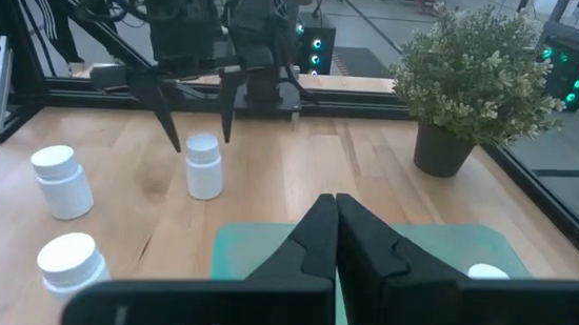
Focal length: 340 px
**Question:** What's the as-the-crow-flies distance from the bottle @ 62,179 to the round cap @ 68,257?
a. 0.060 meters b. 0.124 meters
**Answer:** b.

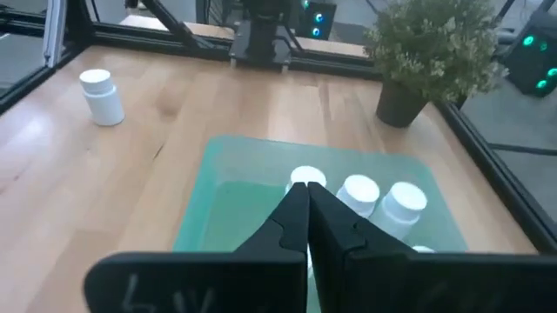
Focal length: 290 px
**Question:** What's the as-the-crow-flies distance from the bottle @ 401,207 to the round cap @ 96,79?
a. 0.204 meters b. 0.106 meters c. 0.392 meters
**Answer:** c.

